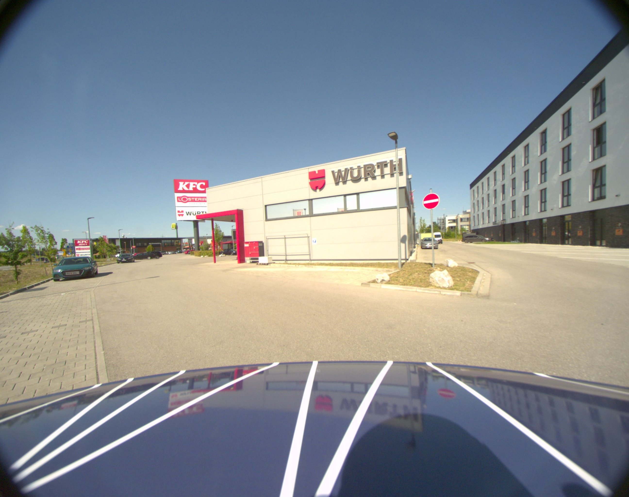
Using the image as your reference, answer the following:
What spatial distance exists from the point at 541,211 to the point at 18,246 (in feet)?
171

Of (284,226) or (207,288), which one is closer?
(207,288)

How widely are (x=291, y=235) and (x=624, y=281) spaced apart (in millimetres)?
14566

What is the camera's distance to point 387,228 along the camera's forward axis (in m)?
13.3

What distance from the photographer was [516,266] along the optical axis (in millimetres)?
9936

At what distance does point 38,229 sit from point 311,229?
32986mm

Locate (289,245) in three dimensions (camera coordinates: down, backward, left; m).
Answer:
(-0.41, -16.30, 1.92)

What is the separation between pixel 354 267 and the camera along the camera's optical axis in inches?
458

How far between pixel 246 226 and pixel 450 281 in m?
15.1

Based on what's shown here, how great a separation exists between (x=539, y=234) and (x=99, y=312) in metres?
37.4

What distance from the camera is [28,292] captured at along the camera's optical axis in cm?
1071

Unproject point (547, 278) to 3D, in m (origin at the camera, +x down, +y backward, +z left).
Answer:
(0.87, -7.06, -7.40)

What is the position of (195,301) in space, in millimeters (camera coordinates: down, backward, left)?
(1581, -6935, 3777)

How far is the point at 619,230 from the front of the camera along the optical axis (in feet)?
49.9

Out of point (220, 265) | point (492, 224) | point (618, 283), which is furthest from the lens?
point (492, 224)

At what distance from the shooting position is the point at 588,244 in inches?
712

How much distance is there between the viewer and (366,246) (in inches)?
549

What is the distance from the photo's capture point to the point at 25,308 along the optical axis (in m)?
7.33

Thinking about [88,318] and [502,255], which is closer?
[88,318]

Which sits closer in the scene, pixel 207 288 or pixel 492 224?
pixel 207 288

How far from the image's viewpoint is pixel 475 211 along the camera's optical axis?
174 ft

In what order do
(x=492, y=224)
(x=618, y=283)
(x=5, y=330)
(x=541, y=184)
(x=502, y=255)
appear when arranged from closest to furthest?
1. (x=5, y=330)
2. (x=618, y=283)
3. (x=502, y=255)
4. (x=541, y=184)
5. (x=492, y=224)

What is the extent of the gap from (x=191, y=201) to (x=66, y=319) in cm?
5875
